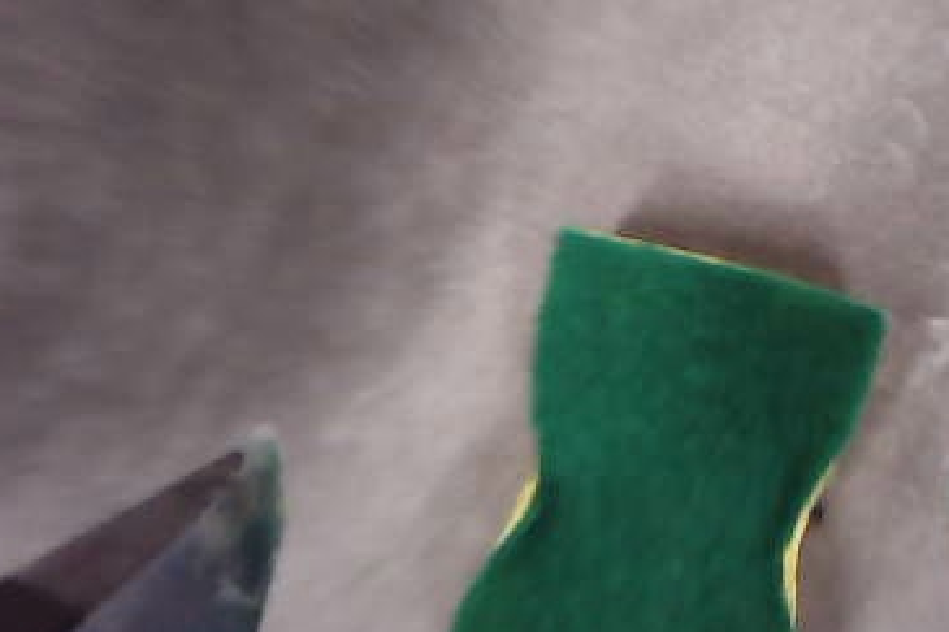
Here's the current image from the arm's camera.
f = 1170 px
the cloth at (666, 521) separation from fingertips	9.7 cm.
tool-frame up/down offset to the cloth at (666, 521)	5.9 cm down.
